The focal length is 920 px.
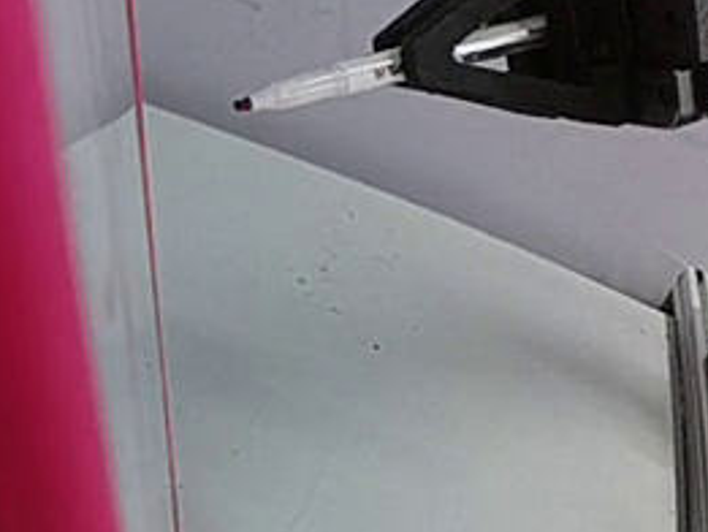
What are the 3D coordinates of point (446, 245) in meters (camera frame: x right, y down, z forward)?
(0.070, -0.016, 0.702)

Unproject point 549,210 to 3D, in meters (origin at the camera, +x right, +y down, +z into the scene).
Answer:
(0.158, -0.046, 0.736)

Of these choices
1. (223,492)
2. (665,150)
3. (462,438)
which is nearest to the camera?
(223,492)

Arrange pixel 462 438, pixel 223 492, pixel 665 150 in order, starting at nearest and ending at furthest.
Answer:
pixel 223 492, pixel 462 438, pixel 665 150

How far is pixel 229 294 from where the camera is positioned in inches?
23.09

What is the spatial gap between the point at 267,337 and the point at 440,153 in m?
0.241

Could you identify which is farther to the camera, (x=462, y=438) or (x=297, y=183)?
(x=297, y=183)

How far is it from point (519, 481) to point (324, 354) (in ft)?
0.474

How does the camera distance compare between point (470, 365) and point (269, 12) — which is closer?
point (470, 365)

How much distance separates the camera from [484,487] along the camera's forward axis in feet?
1.759

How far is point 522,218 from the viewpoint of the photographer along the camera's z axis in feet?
2.449

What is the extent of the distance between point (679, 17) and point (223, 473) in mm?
330

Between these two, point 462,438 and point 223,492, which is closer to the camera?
point 223,492

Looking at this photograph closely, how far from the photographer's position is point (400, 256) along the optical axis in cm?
67.4

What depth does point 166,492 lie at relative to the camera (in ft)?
1.506

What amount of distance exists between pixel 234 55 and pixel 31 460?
0.697 metres

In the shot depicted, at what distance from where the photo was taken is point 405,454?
1.754 ft

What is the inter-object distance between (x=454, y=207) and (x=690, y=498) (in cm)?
29.7

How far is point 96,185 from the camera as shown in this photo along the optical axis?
0.624 m

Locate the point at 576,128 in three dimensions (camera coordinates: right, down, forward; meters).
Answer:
(0.172, -0.106, 0.696)

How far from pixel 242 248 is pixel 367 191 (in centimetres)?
13.8

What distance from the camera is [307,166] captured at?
2.366 ft

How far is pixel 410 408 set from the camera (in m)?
0.564
